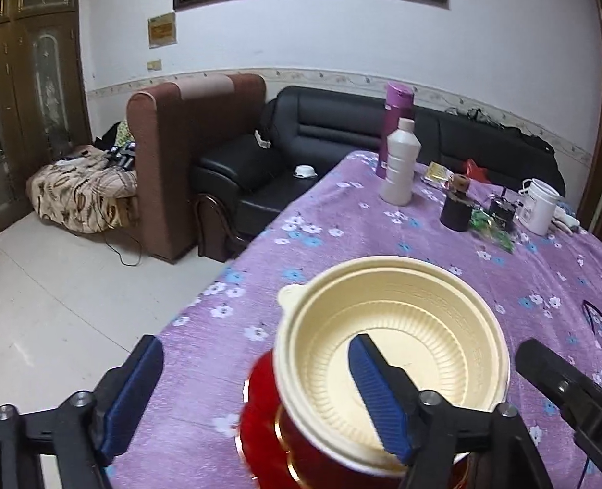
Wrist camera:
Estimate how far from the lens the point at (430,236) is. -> 45.3 centimeters from the camera.
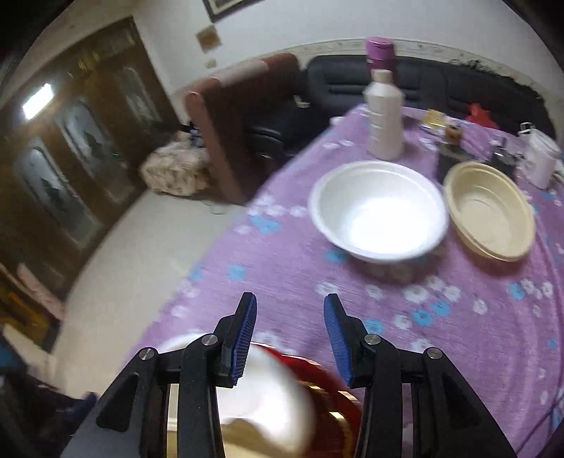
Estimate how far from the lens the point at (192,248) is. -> 143.9 centimeters from the camera.
